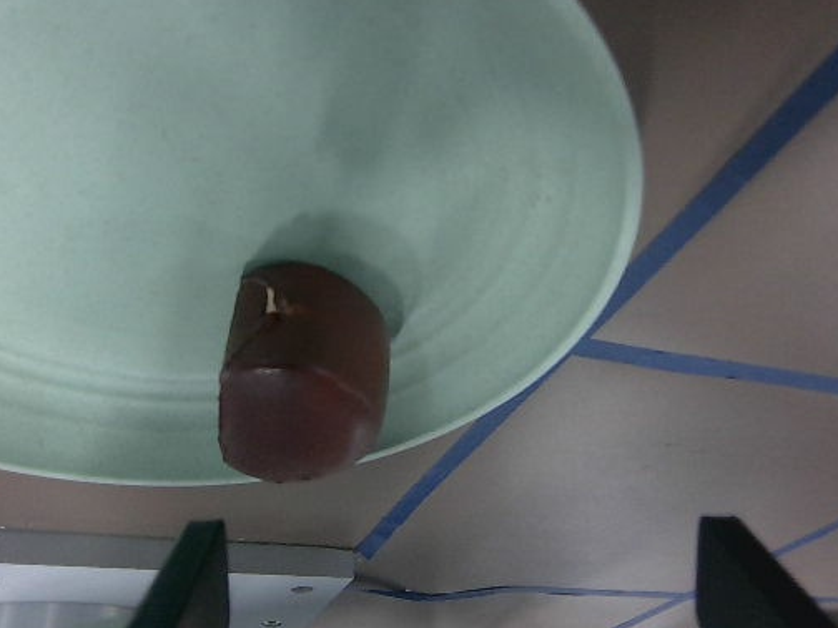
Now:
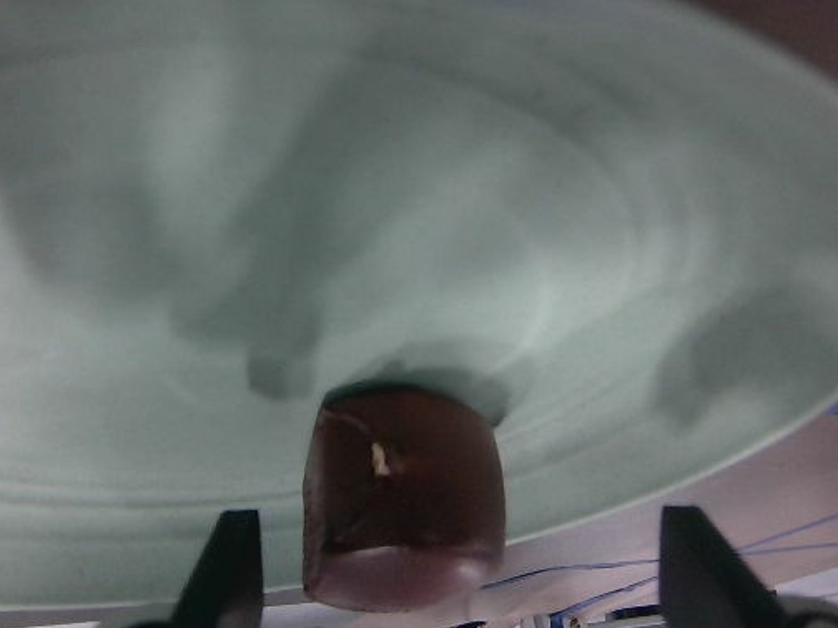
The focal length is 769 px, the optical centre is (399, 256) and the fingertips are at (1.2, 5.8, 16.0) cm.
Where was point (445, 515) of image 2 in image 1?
[322, 351]
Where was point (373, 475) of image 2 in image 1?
[265, 312]
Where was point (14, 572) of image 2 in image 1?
out of view
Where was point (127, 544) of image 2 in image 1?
[83, 425]
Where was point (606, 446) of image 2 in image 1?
[484, 348]
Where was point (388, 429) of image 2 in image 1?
[285, 285]
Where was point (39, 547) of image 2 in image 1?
[7, 413]
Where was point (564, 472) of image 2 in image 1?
[454, 374]
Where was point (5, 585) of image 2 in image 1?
out of view
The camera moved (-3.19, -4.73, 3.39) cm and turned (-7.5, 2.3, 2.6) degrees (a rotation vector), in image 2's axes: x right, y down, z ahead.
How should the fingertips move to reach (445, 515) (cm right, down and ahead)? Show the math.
In image 1: (322, 351)
Lens distortion: small
Corrected for the turn = (322, 351) rotated by (7.5, -2.3, -2.6) degrees = (293, 254)
Shift in y = 254 - 515 = -261 px
Pixels from centre = 254 - 256 = -2 px
Depth = (focal length * move down - pixels from centre * move ahead) / shift = (769 * (-4.73) - (-2) * 3.39) / (-261) = (-3637.37 - (-6.78)) / (-261) = -3630.59 / (-261) = 13.9 cm
Right of the camera = (x - centre x) * depth / focal length = (445 - 399) * 13.9 / 769 = 0.8 cm
Down from the camera = (y - centre y) * depth / focal length = (515 - 256) * 13.9 / 769 = 4.7 cm
From the fingertips = (right, down, depth) - fingertips = (0.8, 4.7, 13.9) - (1.2, 5.8, 16.0) = (-0.4, -1.1, -2.1) cm
If I closed now, would that point be between the fingertips? maybe
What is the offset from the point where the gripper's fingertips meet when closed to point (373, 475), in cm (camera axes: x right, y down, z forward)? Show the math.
In image 1: (265, 312)
Lens distortion: small
Corrected for the turn = (265, 312) rotated by (7.5, -2.3, -2.6) degrees = (234, 218)
Shift in y = 218 - 475 = -257 px
Pixels from centre = 218 - 256 = -38 px
Depth = (focal length * move down - pixels from centre * move ahead) / shift = (769 * (-4.73) - (-38) * 3.39) / (-257) = (-3637.37 - (-128.82)) / (-257) = -3508.55 / (-257) = 13.7 cm
Right of the camera = (x - centre x) * depth / focal length = (373 - 399) * 13.7 / 769 = -0.5 cm
Down from the camera = (y - centre y) * depth / focal length = (475 - 256) * 13.7 / 769 = 3.9 cm
From the fingertips = (right, down, depth) - fingertips = (-0.5, 3.9, 13.7) - (1.2, 5.8, 16.0) = (-1.7, -1.9, -2.3) cm
If I closed now, would that point be between the fingertips? no
